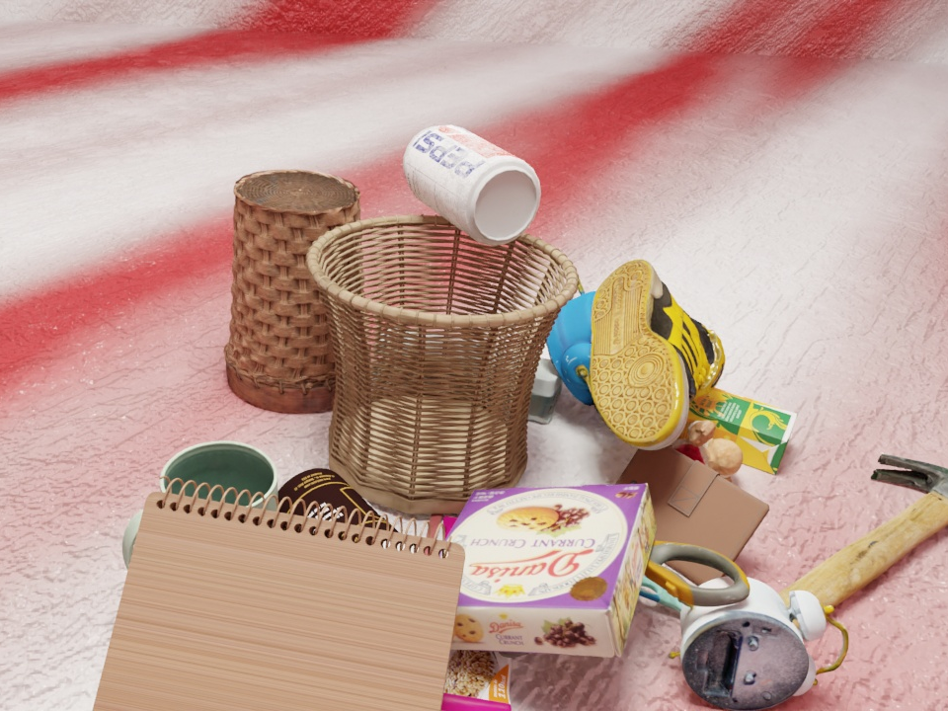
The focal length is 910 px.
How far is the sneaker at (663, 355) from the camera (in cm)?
83.5
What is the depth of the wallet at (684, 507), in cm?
76.2
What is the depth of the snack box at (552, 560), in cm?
65.0
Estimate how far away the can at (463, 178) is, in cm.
81.6
